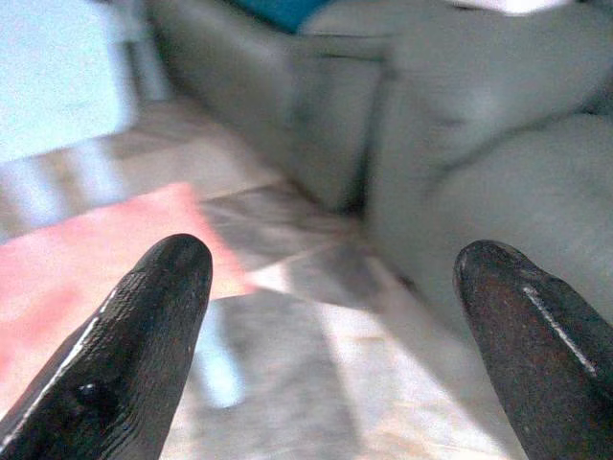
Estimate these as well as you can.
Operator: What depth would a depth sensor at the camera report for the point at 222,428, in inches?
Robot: 30.5 in
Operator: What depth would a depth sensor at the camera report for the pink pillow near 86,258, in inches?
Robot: 22.6 in
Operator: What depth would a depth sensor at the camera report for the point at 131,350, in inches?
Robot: 2.4 in
